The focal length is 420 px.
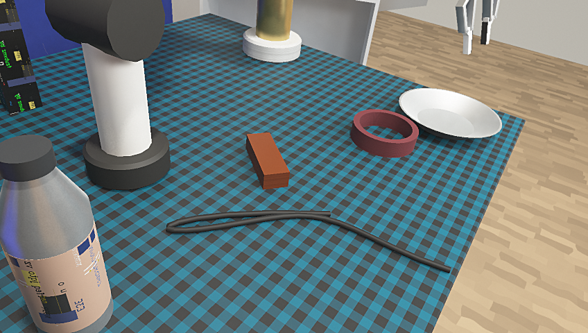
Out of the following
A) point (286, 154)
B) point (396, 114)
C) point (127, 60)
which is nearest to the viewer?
point (127, 60)

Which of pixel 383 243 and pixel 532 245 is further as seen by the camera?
pixel 532 245

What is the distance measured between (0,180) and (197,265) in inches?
9.76

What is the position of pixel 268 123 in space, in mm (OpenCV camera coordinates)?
(-37, -63, 613)

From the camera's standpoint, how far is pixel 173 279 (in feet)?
1.228

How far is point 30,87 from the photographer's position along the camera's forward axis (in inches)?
21.99

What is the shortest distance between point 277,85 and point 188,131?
207mm

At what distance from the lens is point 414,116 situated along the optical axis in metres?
0.665

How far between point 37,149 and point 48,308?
4.62 inches

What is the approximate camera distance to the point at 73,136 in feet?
1.752

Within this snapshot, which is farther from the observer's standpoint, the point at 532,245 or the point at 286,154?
the point at 532,245

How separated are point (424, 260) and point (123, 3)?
0.365m

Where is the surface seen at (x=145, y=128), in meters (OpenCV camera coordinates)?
(-0.161, -0.041, 0.456)

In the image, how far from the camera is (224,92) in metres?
0.676

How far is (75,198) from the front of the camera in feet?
0.882

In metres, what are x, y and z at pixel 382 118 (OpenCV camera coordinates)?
(0.134, -0.072, 0.634)

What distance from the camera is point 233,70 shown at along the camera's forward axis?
2.458 ft

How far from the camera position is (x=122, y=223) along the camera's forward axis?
422mm

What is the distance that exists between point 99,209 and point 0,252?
91mm

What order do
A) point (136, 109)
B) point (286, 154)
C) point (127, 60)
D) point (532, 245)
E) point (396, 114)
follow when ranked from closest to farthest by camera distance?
point (127, 60)
point (136, 109)
point (286, 154)
point (396, 114)
point (532, 245)

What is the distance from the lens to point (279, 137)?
1.917 feet

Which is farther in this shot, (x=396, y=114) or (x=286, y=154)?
(x=396, y=114)

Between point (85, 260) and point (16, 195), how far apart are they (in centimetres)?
6.5
